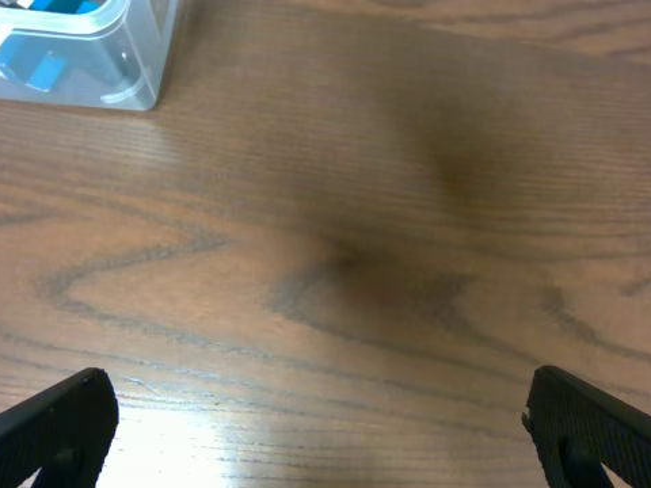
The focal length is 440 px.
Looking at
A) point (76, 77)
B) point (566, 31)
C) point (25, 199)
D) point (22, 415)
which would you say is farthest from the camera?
point (566, 31)

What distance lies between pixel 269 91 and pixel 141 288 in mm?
155

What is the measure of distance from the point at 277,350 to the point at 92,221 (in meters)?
0.14

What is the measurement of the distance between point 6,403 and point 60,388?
0.724 feet

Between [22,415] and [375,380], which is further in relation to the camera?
[375,380]

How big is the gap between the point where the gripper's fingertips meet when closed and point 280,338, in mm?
173

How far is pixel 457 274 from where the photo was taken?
283 millimetres

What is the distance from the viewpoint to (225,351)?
0.26 meters

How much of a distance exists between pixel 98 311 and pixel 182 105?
0.471ft

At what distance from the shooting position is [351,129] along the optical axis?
0.30 m

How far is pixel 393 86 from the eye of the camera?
0.31 metres

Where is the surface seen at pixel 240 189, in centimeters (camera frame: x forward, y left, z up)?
(28.3, 5.5, 3.5)

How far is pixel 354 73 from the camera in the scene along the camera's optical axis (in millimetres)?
309

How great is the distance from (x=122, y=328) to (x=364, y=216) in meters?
0.16

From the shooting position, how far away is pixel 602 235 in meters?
0.30

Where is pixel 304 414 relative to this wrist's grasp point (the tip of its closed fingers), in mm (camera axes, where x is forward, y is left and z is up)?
(161, 9, -65)

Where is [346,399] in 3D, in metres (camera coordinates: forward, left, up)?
(0.260, -0.012, -0.091)

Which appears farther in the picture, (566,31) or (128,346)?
(566,31)

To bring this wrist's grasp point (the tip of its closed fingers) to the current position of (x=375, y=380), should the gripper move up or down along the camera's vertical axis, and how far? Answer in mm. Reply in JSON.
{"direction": "down", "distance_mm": 47}

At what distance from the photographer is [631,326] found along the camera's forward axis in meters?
0.28

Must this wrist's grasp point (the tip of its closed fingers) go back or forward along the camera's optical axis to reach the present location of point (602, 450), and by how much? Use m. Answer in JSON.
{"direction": "back", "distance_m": 0.021}

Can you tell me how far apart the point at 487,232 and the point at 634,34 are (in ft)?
0.67

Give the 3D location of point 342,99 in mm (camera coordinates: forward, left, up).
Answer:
(304, -12, 100)

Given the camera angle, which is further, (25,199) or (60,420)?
(25,199)

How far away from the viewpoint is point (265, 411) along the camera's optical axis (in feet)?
0.83

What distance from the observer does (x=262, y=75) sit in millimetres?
303

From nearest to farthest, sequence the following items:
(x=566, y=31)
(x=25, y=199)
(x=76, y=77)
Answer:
1. (x=76, y=77)
2. (x=25, y=199)
3. (x=566, y=31)
